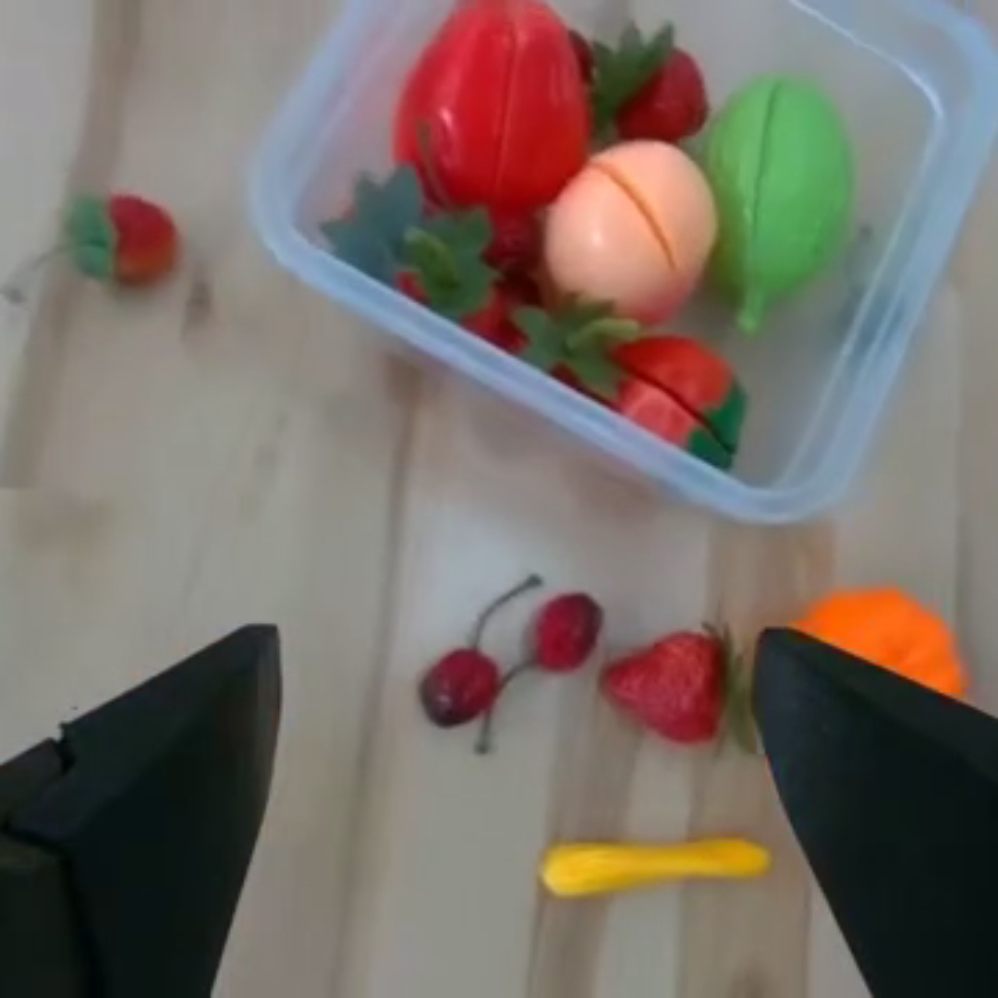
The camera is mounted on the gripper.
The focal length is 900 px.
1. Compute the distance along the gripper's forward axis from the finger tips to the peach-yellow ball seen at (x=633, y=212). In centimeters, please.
16.0 cm.
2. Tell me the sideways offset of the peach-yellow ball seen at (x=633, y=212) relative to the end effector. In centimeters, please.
Right 4.2 cm.
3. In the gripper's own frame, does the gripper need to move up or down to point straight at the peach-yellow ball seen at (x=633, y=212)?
Up.
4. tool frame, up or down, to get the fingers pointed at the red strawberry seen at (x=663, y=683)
Down.
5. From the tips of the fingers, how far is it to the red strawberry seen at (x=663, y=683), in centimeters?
15.7 cm.
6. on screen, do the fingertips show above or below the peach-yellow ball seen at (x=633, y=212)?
Below.
